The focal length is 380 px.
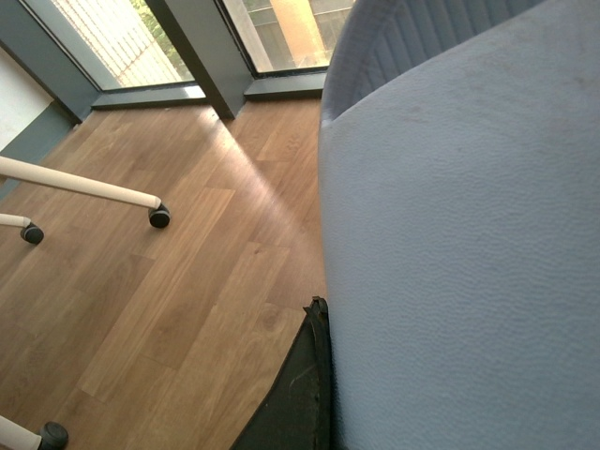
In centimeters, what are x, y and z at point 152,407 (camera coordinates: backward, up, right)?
(-70.9, -33.9, -28.2)

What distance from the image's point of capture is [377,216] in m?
0.068

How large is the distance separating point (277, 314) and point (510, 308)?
691mm

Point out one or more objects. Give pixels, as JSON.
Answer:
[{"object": "grey chair", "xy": [458, 244]}]

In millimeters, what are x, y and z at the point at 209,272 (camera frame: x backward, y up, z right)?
(-863, -97, -208)

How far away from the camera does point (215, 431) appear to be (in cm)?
64.1

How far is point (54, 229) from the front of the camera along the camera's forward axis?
1247 mm

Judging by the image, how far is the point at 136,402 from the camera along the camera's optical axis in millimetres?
729

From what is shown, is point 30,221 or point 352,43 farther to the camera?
point 30,221

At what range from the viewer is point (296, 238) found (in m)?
0.828

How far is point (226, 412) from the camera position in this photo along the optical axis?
651 mm

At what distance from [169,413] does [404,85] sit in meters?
0.766

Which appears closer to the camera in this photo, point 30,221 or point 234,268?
point 234,268

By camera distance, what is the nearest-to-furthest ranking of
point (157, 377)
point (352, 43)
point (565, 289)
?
point (565, 289) < point (352, 43) < point (157, 377)

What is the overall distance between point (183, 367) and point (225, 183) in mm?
516

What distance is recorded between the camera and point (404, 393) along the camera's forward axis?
0.063 metres

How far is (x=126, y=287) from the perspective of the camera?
940 mm

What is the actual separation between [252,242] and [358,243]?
81.1 cm
